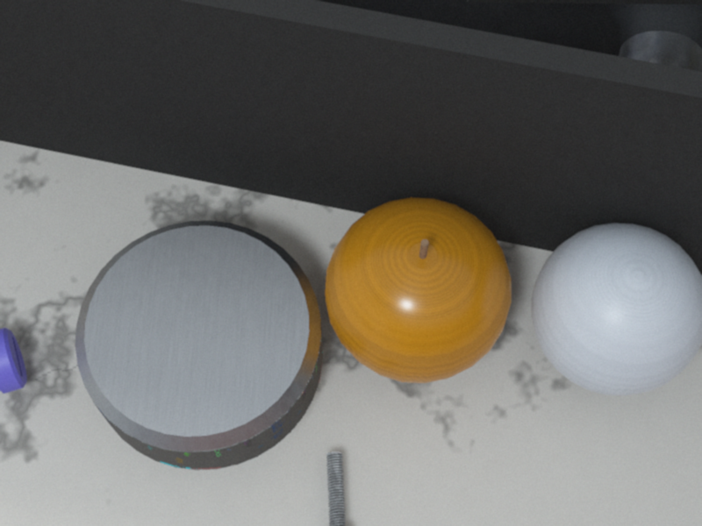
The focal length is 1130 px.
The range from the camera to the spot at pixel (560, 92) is 13 inches.
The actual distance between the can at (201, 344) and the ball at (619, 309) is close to 5 inches.
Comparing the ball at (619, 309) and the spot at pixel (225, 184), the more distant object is the spot at pixel (225, 184).
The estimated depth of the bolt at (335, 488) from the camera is 15 inches.
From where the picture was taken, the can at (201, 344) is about 15 inches away.
